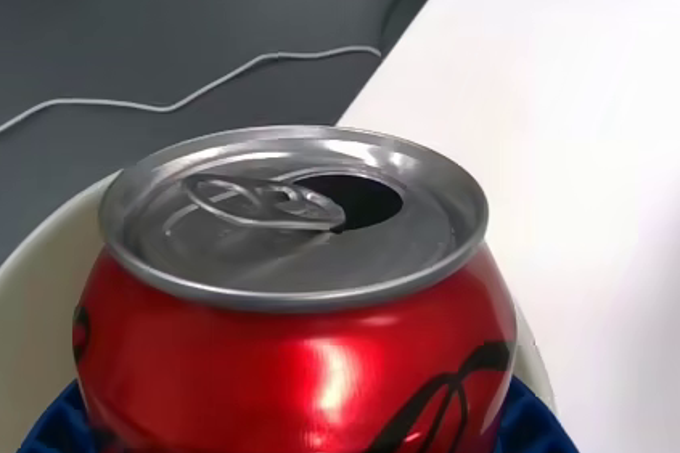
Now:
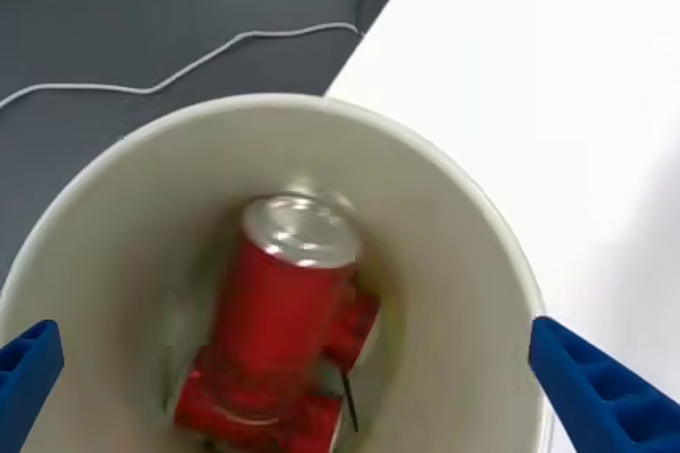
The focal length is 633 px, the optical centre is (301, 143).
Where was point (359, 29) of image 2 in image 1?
[381, 52]
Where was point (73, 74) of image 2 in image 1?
[91, 90]
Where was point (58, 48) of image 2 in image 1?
[78, 64]
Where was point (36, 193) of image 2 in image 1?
[48, 208]
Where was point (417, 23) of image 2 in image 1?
[433, 53]
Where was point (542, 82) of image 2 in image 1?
[565, 120]
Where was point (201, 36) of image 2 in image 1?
[221, 55]
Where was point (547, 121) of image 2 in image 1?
[569, 162]
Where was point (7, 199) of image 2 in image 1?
[20, 214]
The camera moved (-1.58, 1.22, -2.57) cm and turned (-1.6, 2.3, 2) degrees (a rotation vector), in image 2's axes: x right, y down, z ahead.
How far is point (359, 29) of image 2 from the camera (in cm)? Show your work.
Same point in image 1: (381, 52)
Lens distortion: small
Corrected for the turn = (381, 52) rotated by (1.6, -2.3, -2) degrees = (352, 32)
Parallax in x = 352 - 359 = -7 px, too small to triangulate
Depth by eye ≈ 131.0 cm
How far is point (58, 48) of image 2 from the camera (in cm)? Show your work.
Same point in image 1: (78, 64)
Lens distortion: small
Corrected for the turn = (78, 64) rotated by (1.6, -2.3, -2) degrees = (45, 53)
Parallax in x = 45 - 58 = -13 px
Pixels from centre = 45 - 301 = -256 px
Depth = (focal length × move right - pixels from centre × move ahead) / parallax = (633 × (-1.58) - (-256) × (-2.57)) / (-13) = (-1000.14 - 657.92) / (-13) = -1658.06 / (-13) = 127.5 cm
